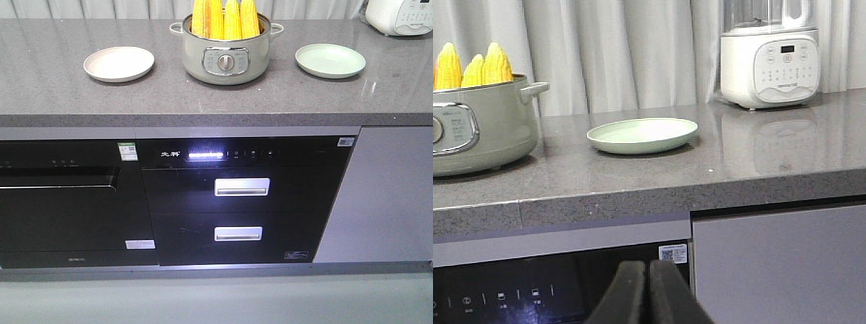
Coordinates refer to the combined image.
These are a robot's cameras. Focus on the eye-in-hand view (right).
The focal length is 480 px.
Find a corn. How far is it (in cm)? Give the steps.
Position in the image: (454, 66)
Edges: (436, 66), (461, 66)
Span in the image = 461 - 436 = 25 px
True span ≈ 4.2 cm
Depth = focal length × true span / span in the image = 480 × 4.2 / 25 = 80.6 cm
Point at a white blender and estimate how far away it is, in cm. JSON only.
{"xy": [769, 38], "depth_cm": 103.7}
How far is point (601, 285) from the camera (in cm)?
69.9
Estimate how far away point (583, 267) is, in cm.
68.8
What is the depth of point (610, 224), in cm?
66.7
